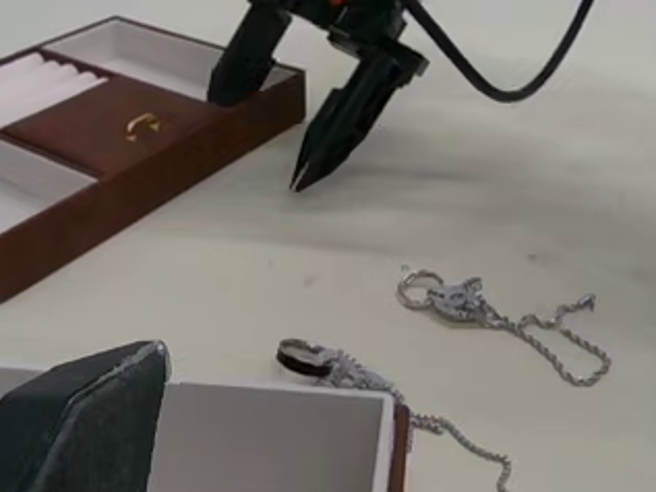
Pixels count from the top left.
the point at (410,404) camera depth	11 in.
the point at (3,83) camera distance	18 in.
depth at the point at (222,317)	13 in.
camera-to-point at (143,422) distance	4 in.
the point at (303,439) to the point at (636,375) dist	6 in.
sensor-to-point at (303,439) distance	9 in.
lens-to-point at (636,375) distance	12 in.
the point at (450,484) depth from viewpoint	10 in.
